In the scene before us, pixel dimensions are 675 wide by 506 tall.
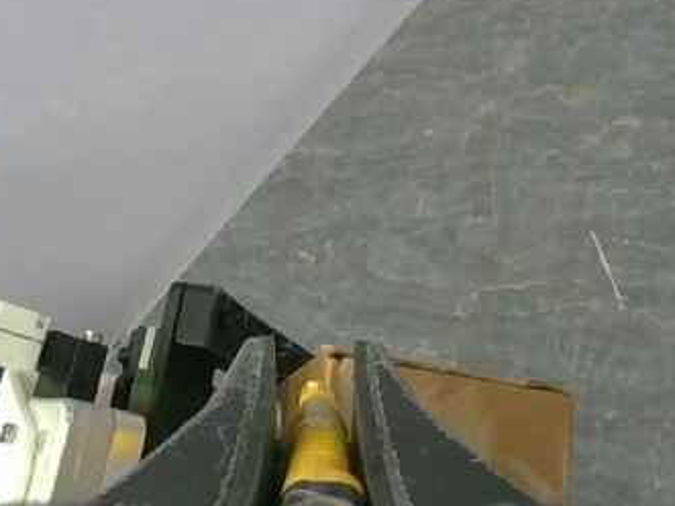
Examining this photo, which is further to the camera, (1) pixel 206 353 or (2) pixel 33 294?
(2) pixel 33 294

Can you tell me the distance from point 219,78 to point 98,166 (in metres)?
0.149

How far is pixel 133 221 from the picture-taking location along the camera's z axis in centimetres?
79.4

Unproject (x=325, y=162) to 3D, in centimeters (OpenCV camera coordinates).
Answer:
(-1.1, -8.4, 73.6)

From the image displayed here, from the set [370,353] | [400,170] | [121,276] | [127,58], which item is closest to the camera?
[370,353]

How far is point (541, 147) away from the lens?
0.593m

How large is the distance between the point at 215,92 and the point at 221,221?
0.438 feet

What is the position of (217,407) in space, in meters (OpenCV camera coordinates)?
(-0.017, 0.021, 0.109)

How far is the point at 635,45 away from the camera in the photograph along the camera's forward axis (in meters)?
0.605

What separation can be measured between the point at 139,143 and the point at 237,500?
0.730 metres

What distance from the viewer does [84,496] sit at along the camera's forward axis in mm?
197

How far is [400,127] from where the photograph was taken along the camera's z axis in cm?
70.5

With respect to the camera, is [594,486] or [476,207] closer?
[594,486]

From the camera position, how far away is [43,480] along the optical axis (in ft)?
0.636

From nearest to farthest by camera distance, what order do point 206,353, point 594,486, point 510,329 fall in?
1. point 206,353
2. point 594,486
3. point 510,329

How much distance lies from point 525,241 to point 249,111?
387 millimetres

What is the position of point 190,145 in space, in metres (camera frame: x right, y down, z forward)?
(-0.148, -0.108, 0.805)

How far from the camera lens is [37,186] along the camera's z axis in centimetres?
72.8

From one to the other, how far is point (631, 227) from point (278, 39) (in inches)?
17.90

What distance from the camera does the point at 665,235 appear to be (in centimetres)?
48.6

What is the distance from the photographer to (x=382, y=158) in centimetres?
69.3

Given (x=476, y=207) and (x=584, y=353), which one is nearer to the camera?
(x=584, y=353)

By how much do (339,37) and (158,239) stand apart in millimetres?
294
